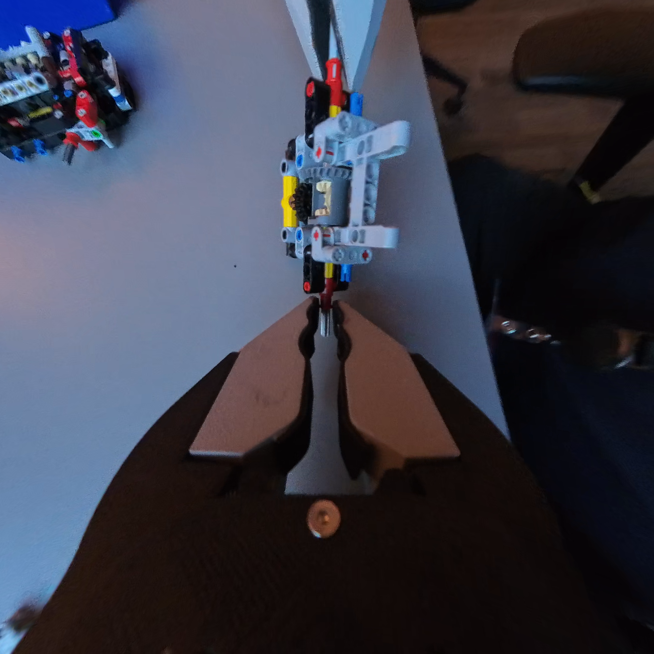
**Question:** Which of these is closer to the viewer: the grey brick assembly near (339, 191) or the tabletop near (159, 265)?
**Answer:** the grey brick assembly

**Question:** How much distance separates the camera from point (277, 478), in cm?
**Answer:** 7.3 centimetres

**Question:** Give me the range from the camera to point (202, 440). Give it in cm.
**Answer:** 6.7 centimetres

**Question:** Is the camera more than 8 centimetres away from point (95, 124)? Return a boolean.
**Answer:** true

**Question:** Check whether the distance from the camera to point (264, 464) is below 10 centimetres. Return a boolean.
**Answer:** true

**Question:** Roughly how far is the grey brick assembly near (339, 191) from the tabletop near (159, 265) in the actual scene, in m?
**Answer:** 0.129 metres

